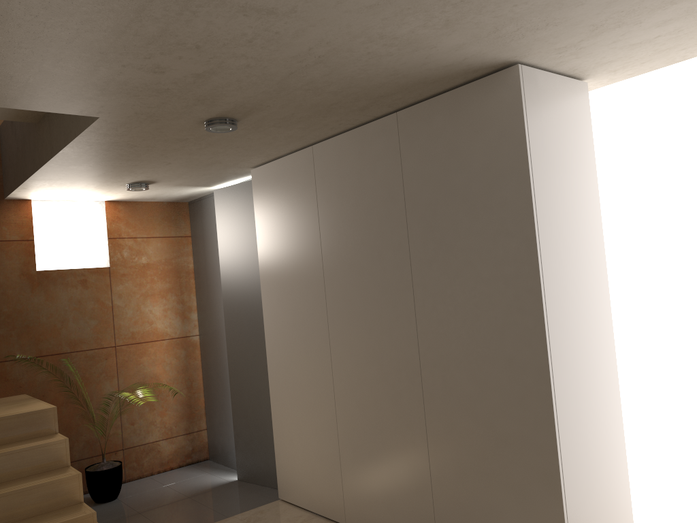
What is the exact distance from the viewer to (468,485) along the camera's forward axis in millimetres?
3077

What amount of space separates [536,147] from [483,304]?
2.57 feet

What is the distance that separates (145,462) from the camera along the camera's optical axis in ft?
18.0

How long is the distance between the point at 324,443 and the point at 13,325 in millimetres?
2801

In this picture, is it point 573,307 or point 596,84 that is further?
point 596,84

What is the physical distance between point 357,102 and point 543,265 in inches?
49.9

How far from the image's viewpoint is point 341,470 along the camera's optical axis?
3893 mm

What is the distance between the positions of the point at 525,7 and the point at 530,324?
135cm

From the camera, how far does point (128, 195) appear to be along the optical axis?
208 inches

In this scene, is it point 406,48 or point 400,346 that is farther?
point 400,346

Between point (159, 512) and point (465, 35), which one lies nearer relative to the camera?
point (465, 35)

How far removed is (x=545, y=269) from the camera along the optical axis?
2.73 meters

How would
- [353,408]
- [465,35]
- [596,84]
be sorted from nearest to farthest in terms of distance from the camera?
[465,35], [596,84], [353,408]

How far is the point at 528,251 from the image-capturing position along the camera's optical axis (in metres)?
2.74

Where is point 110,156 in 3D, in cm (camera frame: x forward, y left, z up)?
(385, 152, 67)

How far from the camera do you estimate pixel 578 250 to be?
2918 millimetres

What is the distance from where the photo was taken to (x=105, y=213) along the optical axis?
17.9 feet

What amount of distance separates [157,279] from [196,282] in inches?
14.8

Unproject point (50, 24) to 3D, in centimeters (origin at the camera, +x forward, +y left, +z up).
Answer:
(198, 98, 78)

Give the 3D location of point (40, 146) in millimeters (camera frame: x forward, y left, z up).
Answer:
(3951, 2016, 755)

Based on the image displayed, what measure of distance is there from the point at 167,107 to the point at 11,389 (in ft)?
10.4

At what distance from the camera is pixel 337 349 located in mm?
3857

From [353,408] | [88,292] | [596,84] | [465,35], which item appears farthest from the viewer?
[88,292]
